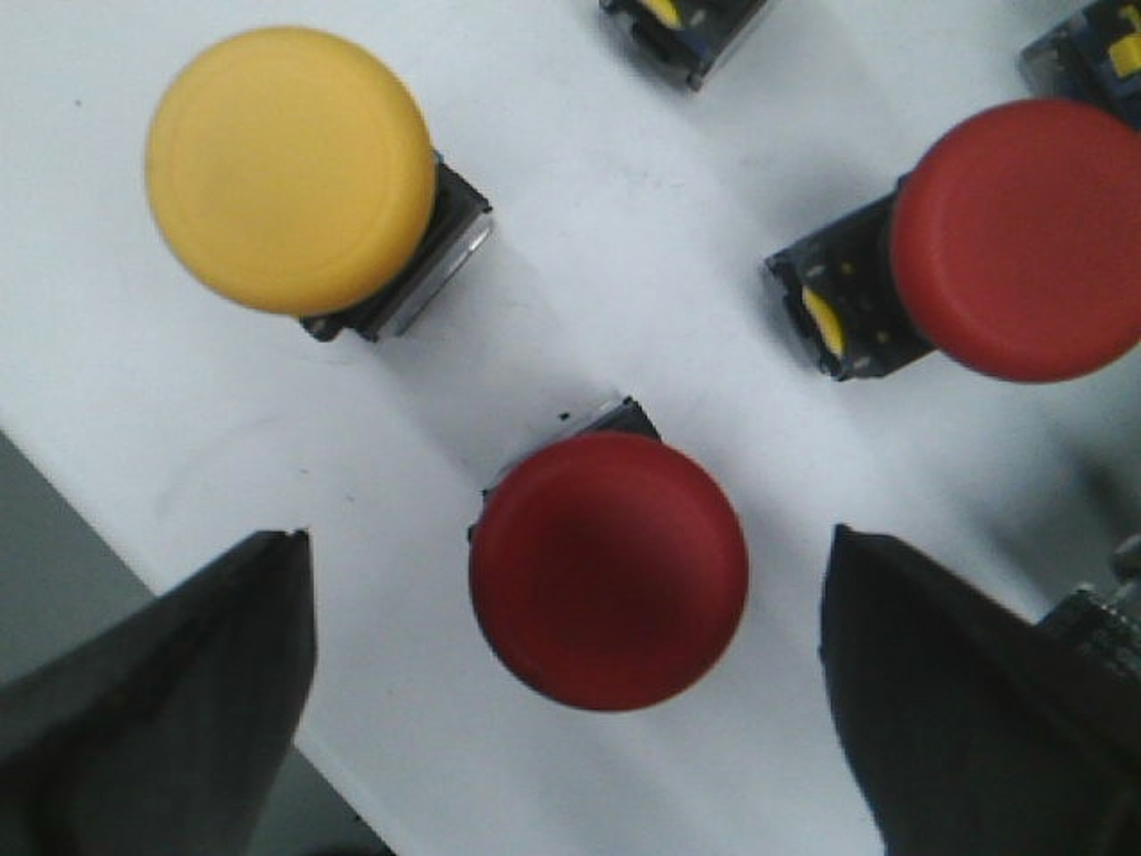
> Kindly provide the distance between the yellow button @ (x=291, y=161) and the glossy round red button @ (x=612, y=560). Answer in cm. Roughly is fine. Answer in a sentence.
The real-world distance between the yellow button @ (x=291, y=161) and the glossy round red button @ (x=612, y=560) is approximately 7 cm.
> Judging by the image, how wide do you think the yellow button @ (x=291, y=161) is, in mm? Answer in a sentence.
To grasp the yellow button @ (x=291, y=161), the gripper must open about 38 mm.
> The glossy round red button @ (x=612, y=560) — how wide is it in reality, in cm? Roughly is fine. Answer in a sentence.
A gripper closing on the glossy round red button @ (x=612, y=560) needs an opening of about 4 cm.
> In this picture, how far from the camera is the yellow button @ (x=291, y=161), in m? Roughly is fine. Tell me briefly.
The yellow button @ (x=291, y=161) is at a depth of 0.12 m.
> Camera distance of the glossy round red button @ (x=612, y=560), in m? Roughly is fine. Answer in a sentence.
From the viewpoint of this photo, the glossy round red button @ (x=612, y=560) is 0.12 m away.
